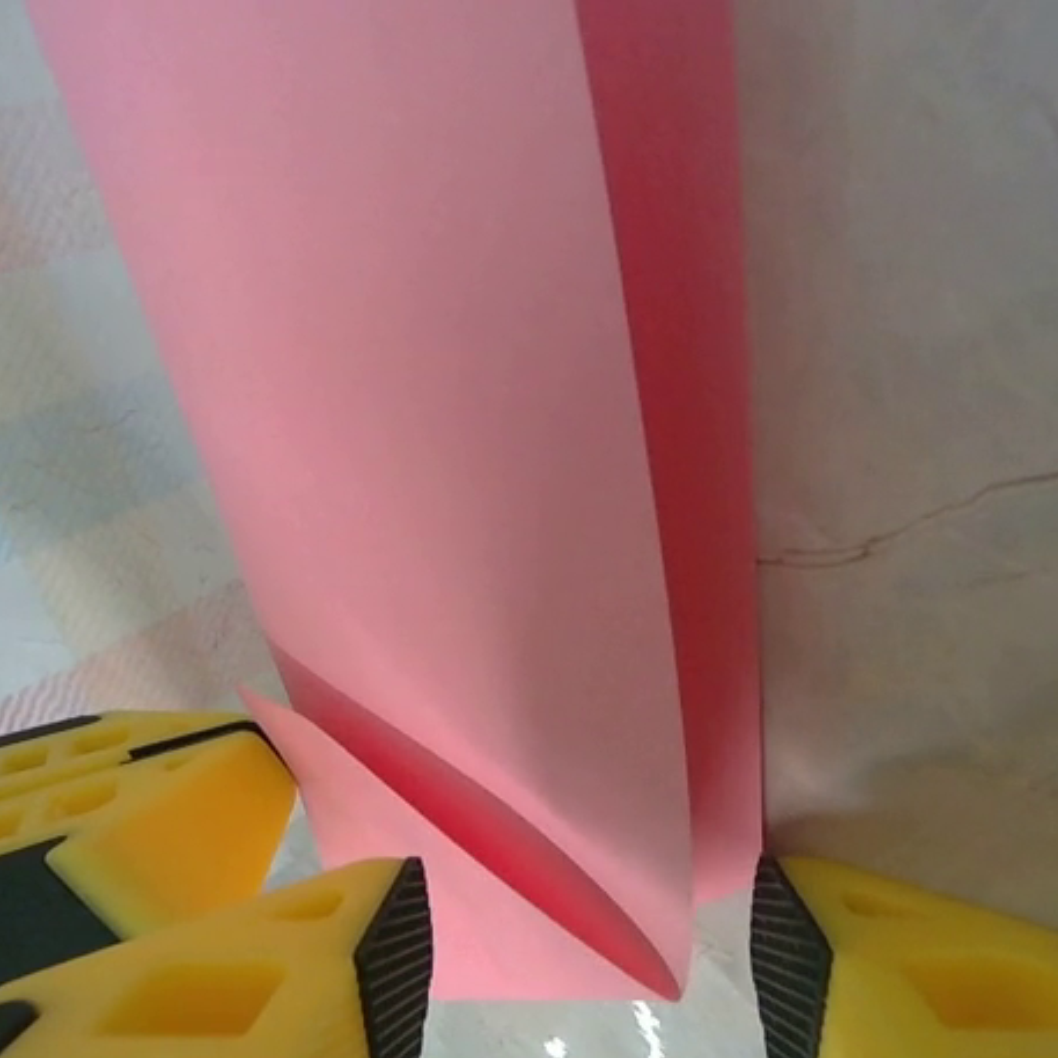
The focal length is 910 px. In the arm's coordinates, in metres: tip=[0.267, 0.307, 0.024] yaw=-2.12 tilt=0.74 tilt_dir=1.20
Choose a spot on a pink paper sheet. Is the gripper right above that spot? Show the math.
Pink paper sheet: pixel (429, 237)
Where the gripper would land: (645, 847)
Offset right in the image ≈ -0.026 m
Offset up in the image ≈ 0.060 m
Image right, in the arm's axes = (cos(yaw), sin(yaw)) = (cos(-2.12), sin(-2.12)) = (-0.522, -0.853)
Image up, in the arm's axes = (-sin(yaw), cos(yaw)) = (0.853, -0.522)
Move = offset right · image right + offset up · image up = -0.026 · (-0.522, -0.853) + 0.060 · (0.853, -0.522) = (0.065, -0.009) m
Goal = tip + move = (0.267, 0.307) + (0.065, -0.009) = (0.332, 0.298) m
Distance to move = √(0.065² + (-0.009)²) = 0.066 m
Lined up (within 0.02 m)? 0.066 ≥ 0.02, so no
